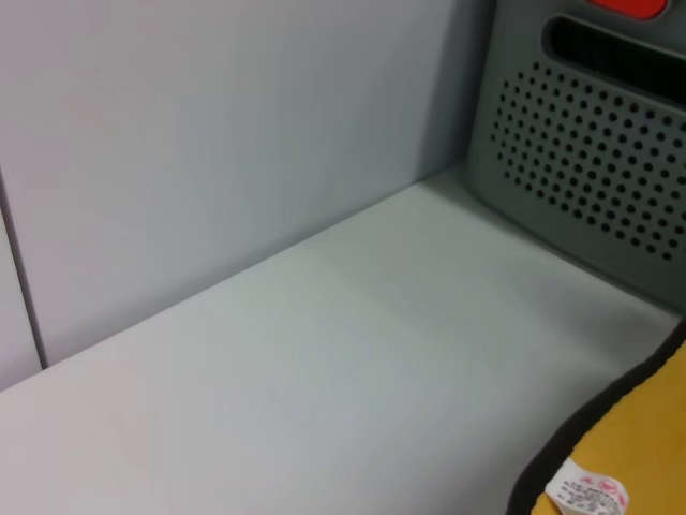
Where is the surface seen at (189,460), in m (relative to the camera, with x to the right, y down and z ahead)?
(-0.070, 0.095, 0.312)

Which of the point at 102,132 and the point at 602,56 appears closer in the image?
the point at 102,132

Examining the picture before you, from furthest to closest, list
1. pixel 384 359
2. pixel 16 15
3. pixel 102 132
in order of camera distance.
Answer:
pixel 384 359
pixel 102 132
pixel 16 15

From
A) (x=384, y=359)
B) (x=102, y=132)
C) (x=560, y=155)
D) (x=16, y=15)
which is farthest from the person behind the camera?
(x=560, y=155)

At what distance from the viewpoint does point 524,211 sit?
47.2 cm

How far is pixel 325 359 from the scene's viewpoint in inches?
14.35

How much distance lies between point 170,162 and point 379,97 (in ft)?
0.51

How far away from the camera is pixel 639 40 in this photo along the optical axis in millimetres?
360

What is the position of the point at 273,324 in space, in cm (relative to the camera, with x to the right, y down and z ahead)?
(-3.7, 3.8, 38.5)

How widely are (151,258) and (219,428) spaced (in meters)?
0.10

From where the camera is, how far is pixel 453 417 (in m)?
0.33

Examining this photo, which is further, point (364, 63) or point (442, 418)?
point (364, 63)

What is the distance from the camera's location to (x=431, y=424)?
0.33m

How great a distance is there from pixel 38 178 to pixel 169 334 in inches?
4.66

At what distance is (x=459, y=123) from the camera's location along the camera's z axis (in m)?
0.52

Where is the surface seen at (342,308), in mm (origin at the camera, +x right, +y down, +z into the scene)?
(4, 29, 399)

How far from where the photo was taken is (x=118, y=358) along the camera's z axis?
1.173 feet

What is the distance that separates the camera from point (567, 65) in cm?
40.3

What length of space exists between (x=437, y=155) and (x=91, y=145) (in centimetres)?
29.3

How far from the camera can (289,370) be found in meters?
0.36

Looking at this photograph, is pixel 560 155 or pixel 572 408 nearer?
pixel 572 408

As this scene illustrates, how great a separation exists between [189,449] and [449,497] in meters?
0.12

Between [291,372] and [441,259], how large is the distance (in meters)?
0.14
